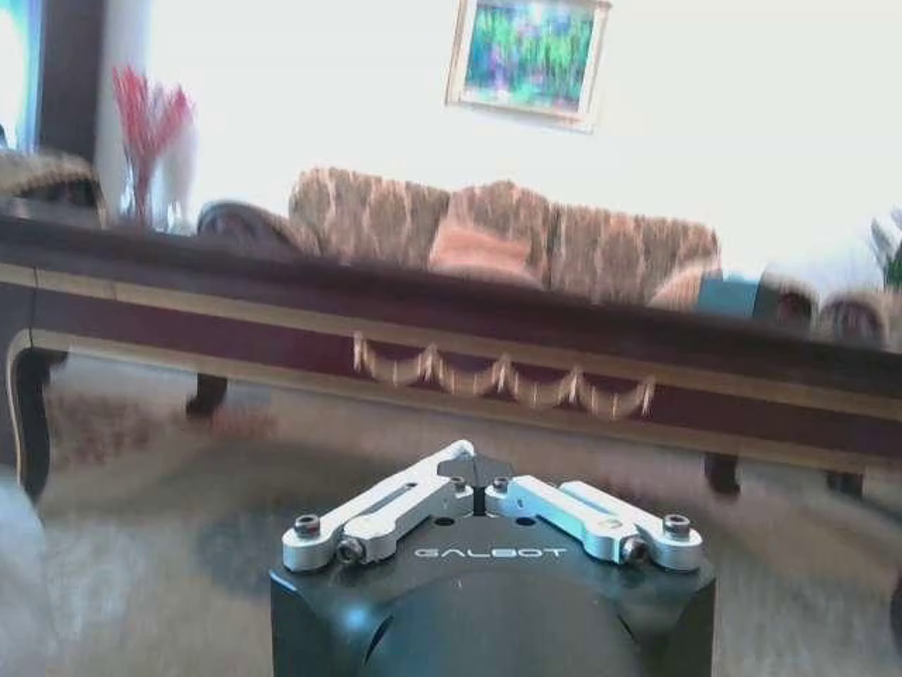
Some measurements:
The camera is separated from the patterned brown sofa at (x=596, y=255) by two hundred fifty-five centimetres.
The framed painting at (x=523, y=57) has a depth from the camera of two hundred seventy-eight centimetres.
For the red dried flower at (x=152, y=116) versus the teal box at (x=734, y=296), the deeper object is the red dried flower.
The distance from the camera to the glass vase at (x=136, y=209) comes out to two hundred seventy-three centimetres.
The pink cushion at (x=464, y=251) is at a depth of two hundred fifty centimetres.
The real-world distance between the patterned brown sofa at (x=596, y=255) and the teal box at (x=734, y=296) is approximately one hundred forty-five centimetres.
